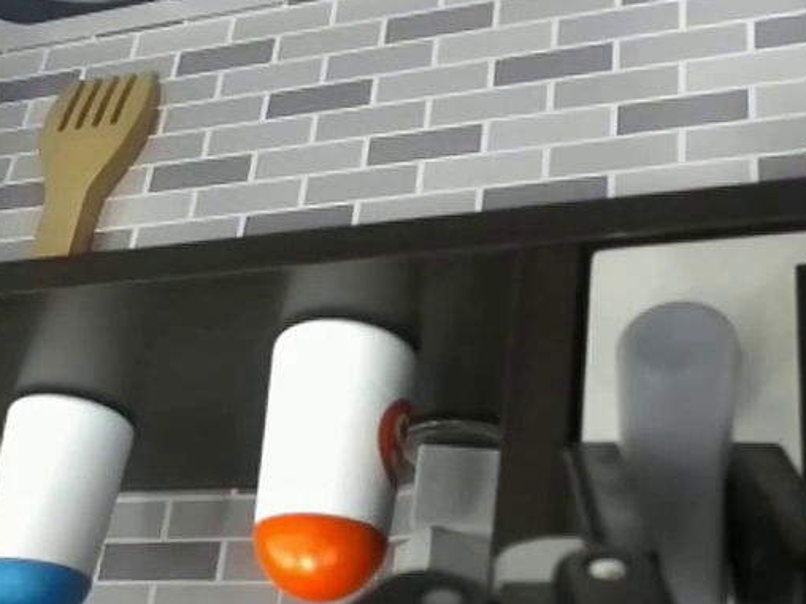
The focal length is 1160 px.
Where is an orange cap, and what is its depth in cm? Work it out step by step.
Position in the image: (316, 549)
Edges: (259, 558), (381, 558)
Apparent size = 381 − 259 = 122 px
Physical size ≈ 2.5 cm
Depth = focal length × physical size ÷ apparent size = 1160 × 2.5 ÷ 122 = 23.8 cm
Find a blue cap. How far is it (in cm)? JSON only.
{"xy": [34, 593], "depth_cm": 29.0}
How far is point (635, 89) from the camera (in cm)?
38.4
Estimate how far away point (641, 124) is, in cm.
37.8
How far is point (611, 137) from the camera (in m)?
0.379
